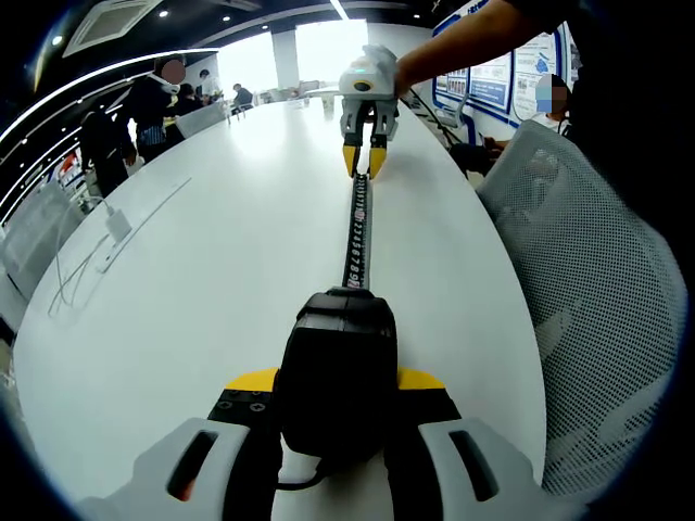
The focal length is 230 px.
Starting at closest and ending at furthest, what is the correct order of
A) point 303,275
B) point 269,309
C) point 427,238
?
point 269,309 < point 303,275 < point 427,238

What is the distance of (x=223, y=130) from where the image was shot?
34.24 inches

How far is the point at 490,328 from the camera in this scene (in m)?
0.166

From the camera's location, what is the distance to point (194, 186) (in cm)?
40.0

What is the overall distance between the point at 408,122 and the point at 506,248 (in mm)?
651

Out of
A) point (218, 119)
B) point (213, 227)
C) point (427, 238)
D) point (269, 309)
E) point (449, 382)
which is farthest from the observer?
point (218, 119)

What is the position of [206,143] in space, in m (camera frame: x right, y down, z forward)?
(-0.543, -0.482, 0.709)

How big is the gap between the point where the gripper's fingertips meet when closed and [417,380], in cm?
3.9

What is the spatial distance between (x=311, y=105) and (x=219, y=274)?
52.18 inches

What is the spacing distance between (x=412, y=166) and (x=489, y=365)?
359 mm

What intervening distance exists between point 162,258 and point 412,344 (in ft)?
1.051

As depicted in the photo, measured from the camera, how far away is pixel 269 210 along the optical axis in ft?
0.982

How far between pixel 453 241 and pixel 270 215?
230 mm

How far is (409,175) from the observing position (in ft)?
1.182

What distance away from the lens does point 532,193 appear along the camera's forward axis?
215mm

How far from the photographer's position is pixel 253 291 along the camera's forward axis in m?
0.205

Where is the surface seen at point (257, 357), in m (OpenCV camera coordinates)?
(-0.066, 0.073, 0.160)

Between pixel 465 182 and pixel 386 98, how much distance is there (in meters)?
0.197

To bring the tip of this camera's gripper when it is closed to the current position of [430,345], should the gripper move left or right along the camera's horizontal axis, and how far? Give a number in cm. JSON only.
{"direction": "right", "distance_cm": 6.5}

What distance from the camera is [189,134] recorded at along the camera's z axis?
3.186ft

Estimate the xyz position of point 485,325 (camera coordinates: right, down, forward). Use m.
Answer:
(0.126, 0.054, 0.168)

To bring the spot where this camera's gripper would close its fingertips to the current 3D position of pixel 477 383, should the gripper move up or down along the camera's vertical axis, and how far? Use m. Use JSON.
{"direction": "down", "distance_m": 0.033}

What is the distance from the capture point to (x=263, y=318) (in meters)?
0.184

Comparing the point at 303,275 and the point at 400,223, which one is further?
the point at 400,223

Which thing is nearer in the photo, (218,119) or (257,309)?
(257,309)

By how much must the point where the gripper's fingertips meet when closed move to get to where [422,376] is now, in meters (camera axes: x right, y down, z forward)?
(0.035, -0.004, -0.019)
